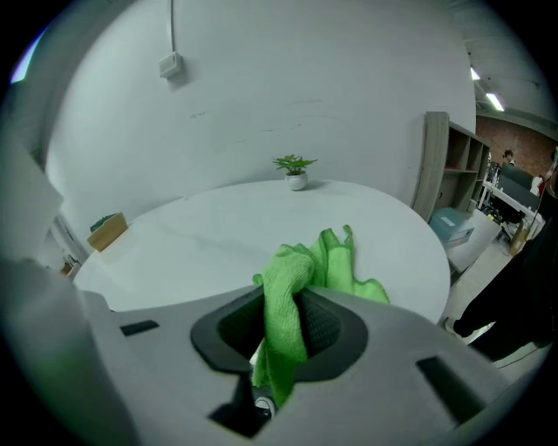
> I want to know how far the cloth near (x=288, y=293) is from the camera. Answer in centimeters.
Approx. 8.7 centimeters
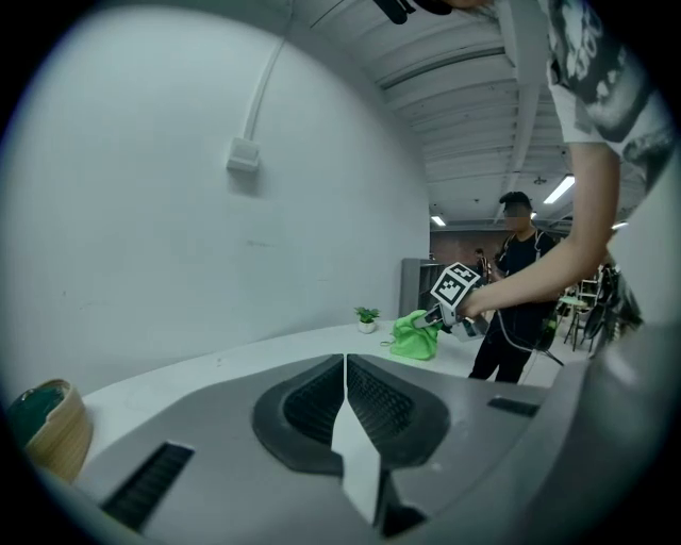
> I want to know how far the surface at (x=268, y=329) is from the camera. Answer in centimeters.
Approx. 49.6 centimeters
